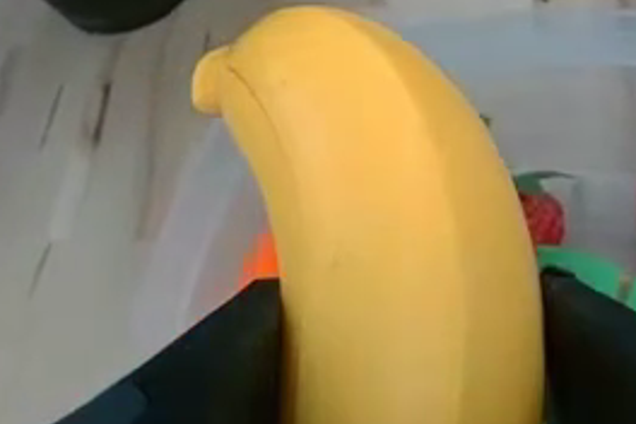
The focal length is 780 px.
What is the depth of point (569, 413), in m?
0.092
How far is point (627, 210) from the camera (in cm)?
20.8
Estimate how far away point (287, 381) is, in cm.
9.1
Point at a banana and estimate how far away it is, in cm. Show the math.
Position in the image: (413, 336)
Edge pixels: (286, 323), (535, 267)
Span in the image = sqrt((535 - 286)**2 + (323 - 267)**2) = 255 px
Physical span ~ 3.0 cm
Distance from the camera = focal length * physical span / span in the image = 780 * 3.0 / 255 = 9.2 cm
